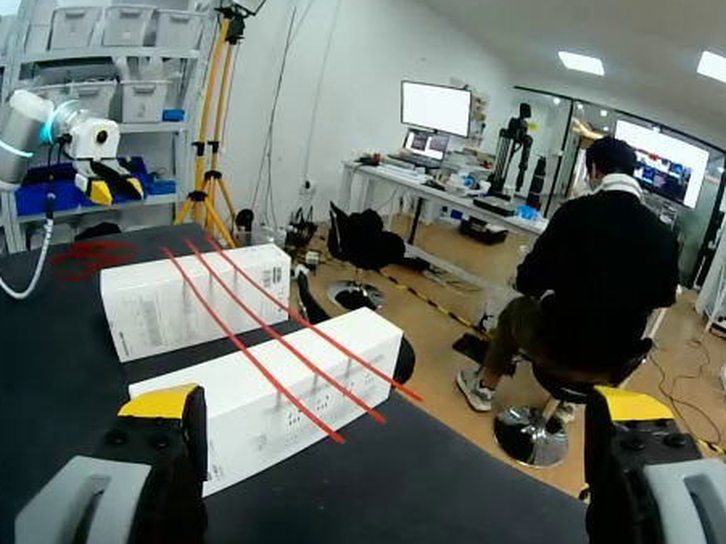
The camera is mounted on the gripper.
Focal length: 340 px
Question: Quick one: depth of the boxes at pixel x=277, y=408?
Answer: Approx. 27.0 centimeters.

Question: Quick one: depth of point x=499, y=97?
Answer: Approx. 482.3 centimeters.

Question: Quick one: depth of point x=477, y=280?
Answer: Approx. 247.4 centimeters.

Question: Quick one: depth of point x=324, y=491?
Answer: Approx. 28.2 centimeters.

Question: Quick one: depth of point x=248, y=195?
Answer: Approx. 267.4 centimeters.

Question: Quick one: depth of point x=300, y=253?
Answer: Approx. 258.5 centimeters.

